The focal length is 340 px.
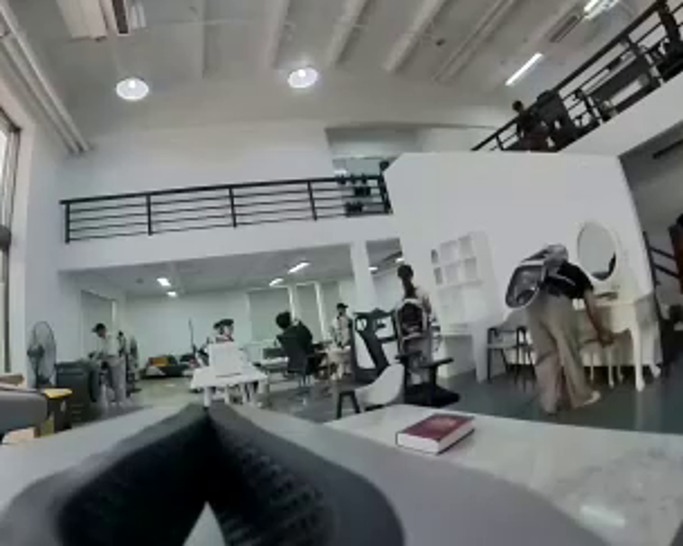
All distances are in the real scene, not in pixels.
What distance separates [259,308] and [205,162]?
3818mm

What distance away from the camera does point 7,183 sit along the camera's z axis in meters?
3.101

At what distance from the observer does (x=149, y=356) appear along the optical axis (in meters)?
6.731

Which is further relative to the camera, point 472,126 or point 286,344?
point 472,126

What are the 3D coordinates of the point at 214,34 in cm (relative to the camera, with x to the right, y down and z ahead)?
(-198.2, -434.0, 494.5)

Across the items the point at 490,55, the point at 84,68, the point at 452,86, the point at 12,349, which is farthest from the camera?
the point at 452,86

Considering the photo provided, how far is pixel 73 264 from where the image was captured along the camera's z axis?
4.380 m

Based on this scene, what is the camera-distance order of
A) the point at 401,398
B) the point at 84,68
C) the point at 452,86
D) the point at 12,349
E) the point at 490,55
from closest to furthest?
the point at 401,398, the point at 12,349, the point at 84,68, the point at 490,55, the point at 452,86

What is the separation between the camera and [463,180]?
509.2cm

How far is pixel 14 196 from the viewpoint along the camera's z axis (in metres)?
3.156

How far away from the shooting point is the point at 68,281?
4632 mm

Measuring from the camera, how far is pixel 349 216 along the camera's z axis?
258.75 inches

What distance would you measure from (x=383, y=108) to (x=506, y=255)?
4.534 meters

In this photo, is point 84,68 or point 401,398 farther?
point 84,68

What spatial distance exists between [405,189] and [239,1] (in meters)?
4.417

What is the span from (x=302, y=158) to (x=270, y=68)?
2120 millimetres

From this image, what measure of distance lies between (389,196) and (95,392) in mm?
6199

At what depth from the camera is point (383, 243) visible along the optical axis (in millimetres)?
7171

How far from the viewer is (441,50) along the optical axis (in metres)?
7.062

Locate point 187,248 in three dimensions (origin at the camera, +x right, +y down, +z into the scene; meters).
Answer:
(-2.548, -0.396, 5.267)

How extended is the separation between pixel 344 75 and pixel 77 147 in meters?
5.985

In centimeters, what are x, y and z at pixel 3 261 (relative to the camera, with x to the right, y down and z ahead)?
(-444.4, -4.3, 301.4)

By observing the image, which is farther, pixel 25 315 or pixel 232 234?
pixel 232 234
